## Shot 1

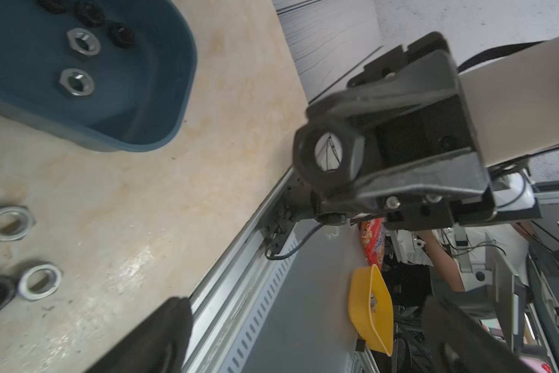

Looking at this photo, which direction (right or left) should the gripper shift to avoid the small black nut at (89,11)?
right
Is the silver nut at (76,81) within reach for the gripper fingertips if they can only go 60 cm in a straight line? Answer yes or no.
yes
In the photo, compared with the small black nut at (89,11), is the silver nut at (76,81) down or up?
down
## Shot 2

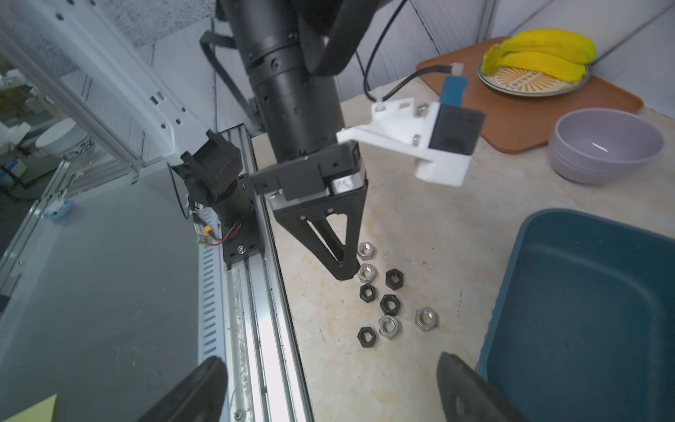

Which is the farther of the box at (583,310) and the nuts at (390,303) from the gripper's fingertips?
the box
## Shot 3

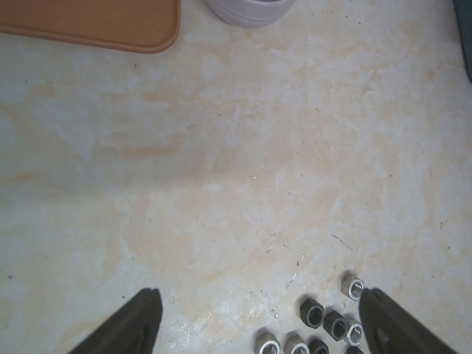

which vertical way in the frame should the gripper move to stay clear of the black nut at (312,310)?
up
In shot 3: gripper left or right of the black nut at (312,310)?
left
